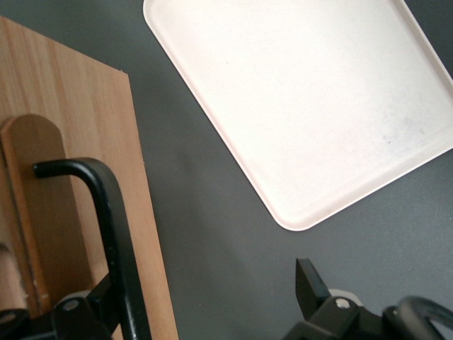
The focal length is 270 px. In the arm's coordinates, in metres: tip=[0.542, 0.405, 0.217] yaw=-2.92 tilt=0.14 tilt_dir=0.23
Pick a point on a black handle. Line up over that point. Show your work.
Black handle: at (96, 175)
Where the gripper would land: (247, 186)
Offset right in the picture ≈ -0.039 m
Offset up in the picture ≈ 0.057 m
Picture right, in the arm's axes = (cos(yaw), sin(yaw)) = (cos(-2.92), sin(-2.92)) = (-0.976, -0.220)
Picture up, in the arm's axes = (-sin(yaw), cos(yaw)) = (0.220, -0.976)
Move = offset right × picture right + offset up × picture up = -0.039 × (-0.976, -0.220) + 0.057 × (0.220, -0.976) = (0.051, -0.047) m
Goal = tip + move = (0.542, 0.405) + (0.051, -0.047) = (0.593, 0.358) m
Length of the move = √(0.051² + (-0.047)²) = 0.069 m
Lined up already (within 0.02 m)? 0.069 ≥ 0.02, so no
